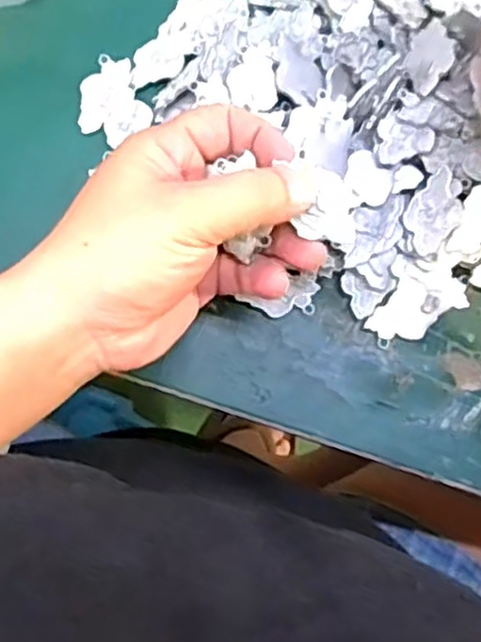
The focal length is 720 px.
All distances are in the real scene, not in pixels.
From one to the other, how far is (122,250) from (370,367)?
14.0 centimetres

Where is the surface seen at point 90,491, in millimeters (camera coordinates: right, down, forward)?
(-46, 52, 223)

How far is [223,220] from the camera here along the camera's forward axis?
24.0 centimetres

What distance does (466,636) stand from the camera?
20.7 cm

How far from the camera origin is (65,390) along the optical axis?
0.259 m

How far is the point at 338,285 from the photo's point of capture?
0.327 meters

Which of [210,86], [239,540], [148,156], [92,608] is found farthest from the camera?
[210,86]

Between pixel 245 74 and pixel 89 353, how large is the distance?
14.9 centimetres

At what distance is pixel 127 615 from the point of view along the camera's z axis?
0.608 ft

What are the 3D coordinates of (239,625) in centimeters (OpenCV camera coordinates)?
(-0.1, 7.8, 19.5)

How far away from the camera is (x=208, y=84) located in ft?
1.030

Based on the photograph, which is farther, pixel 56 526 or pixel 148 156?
pixel 148 156

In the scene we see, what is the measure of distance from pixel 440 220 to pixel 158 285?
0.468ft

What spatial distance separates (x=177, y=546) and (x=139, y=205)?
0.352 feet

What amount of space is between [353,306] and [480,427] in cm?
7.6

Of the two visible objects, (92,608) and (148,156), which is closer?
(92,608)

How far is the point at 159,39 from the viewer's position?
33.5cm

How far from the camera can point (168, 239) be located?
0.234 m

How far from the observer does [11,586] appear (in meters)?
0.180

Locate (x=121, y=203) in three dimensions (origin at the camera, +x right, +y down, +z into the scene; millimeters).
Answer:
(-40, -40, 240)

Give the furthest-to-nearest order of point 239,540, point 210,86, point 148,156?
point 210,86 → point 148,156 → point 239,540

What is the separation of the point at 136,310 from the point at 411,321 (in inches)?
5.58

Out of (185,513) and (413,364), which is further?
(413,364)
